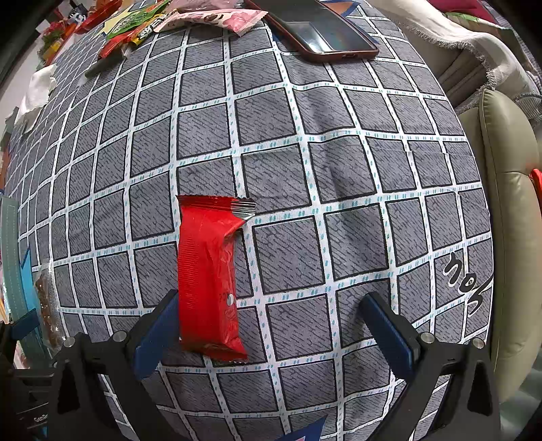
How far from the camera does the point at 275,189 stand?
0.147m

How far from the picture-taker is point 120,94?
161 mm

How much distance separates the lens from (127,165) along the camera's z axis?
0.155 meters

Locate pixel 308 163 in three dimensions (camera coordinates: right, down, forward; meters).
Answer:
(0.026, -0.050, 0.148)

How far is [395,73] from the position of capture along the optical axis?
151 mm

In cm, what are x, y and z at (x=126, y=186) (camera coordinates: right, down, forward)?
(-13.5, -4.0, 15.4)

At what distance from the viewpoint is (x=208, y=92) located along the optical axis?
0.512 feet

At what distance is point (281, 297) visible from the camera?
0.466ft

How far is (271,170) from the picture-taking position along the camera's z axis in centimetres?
14.8

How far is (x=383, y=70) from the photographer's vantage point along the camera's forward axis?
15.2 centimetres

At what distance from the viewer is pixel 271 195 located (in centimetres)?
14.7
